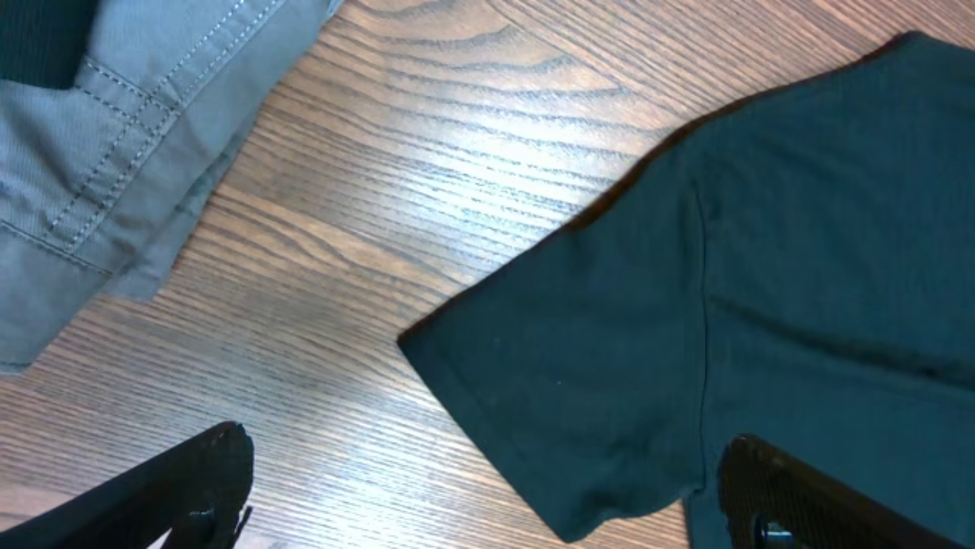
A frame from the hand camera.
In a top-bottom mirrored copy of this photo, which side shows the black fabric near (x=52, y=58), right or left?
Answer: left
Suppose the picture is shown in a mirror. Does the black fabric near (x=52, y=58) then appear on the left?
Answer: no
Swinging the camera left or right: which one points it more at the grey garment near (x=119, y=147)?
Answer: left
